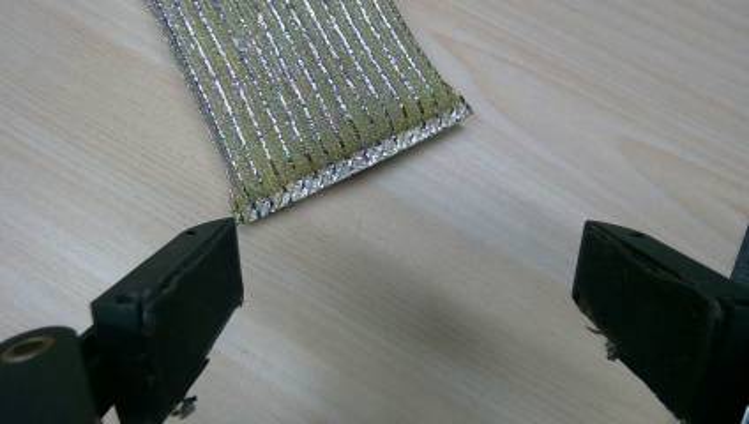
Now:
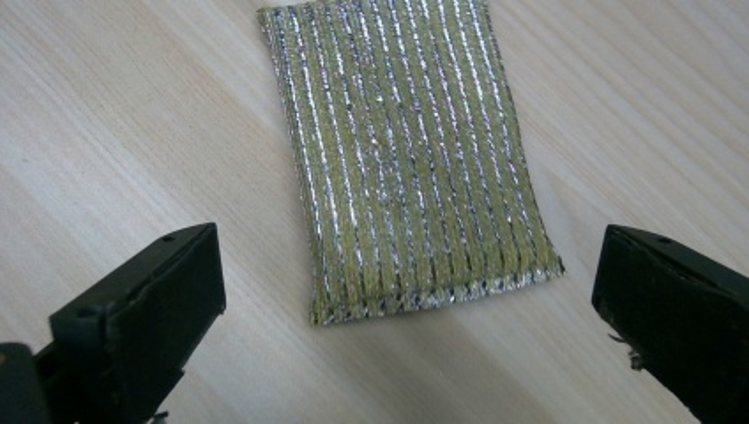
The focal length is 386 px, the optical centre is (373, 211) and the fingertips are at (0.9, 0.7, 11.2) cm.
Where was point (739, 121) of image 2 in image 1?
out of view
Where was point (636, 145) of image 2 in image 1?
out of view
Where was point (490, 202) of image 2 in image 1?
[374, 59]
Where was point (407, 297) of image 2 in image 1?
[323, 171]
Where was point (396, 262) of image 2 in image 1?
[299, 135]
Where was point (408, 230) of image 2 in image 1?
[302, 103]
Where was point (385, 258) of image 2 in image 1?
[288, 135]
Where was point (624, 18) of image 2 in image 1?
out of view
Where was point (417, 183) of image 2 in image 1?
[300, 59]
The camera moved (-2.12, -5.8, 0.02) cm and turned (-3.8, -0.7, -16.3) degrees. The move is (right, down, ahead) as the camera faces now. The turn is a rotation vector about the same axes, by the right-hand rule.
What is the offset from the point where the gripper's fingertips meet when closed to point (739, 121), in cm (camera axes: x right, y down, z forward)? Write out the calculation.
Same point in image 1: out of view, so can't triangulate
Depth by eye ≈ 17.0 cm
Right of the camera ≈ 16.3 cm
Down from the camera ≈ -4.0 cm
Offset = (right, down, depth) − fingertips = (16.3, -4.0, 17.0) − (0.9, 0.7, 11.2) = (15.4, -4.7, 5.8) cm
Between the fingers? no
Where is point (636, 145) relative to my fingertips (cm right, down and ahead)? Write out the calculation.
Same point in image 1: out of view, so can't triangulate
Depth by eye ≈ 16.4 cm
Right of the camera = (x − centre x) × depth / focal length = (636 − 373) × 16.4 / 386 = 11.2 cm
Down from the camera = (y − centre y) × depth / focal length = (145 − 211) × 16.4 / 386 = -2.8 cm
Offset = (right, down, depth) − fingertips = (11.2, -2.8, 16.4) − (0.9, 0.7, 11.2) = (10.3, -3.5, 5.2) cm
Between the fingers? no
